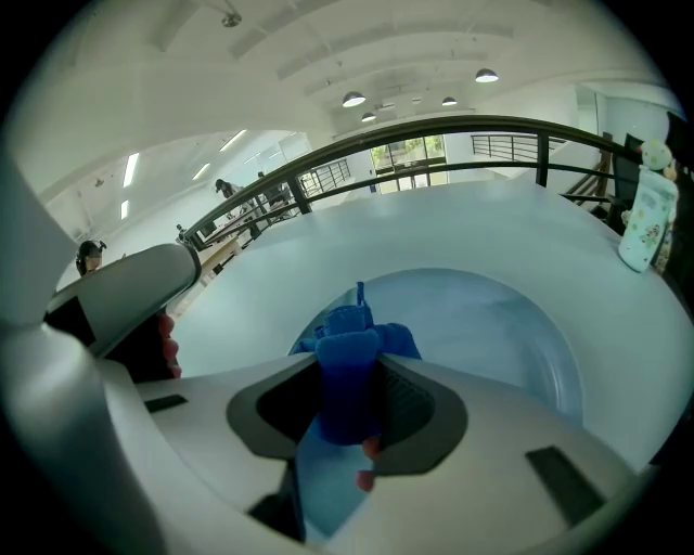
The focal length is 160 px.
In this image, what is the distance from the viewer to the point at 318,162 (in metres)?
0.759

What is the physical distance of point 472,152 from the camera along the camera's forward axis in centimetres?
508.4

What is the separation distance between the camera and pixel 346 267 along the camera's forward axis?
303 mm

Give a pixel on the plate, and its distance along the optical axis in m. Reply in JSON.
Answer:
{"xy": [488, 325], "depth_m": 0.128}

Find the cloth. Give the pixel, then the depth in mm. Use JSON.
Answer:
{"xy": [349, 363], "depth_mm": 86}

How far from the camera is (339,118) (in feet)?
15.906

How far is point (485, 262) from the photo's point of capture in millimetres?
203

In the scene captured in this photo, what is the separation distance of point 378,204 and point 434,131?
0.487 m

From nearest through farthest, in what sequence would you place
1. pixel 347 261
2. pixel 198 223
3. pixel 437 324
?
pixel 437 324, pixel 347 261, pixel 198 223

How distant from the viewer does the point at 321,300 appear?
0.250 metres

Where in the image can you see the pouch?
(647,211)

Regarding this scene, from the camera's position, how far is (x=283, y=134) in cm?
385.0

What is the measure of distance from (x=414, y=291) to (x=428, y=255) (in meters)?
0.106

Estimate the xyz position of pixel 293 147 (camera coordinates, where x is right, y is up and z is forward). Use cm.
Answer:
(-171.4, 379.5, 428.7)

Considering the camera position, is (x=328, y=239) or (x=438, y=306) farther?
(x=328, y=239)

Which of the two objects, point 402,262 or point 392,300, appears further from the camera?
point 402,262

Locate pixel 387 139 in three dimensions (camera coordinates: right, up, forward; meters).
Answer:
(0.186, 0.604, 0.630)

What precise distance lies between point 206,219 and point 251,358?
158.5 centimetres

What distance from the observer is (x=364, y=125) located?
16.696 ft

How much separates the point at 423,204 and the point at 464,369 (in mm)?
449
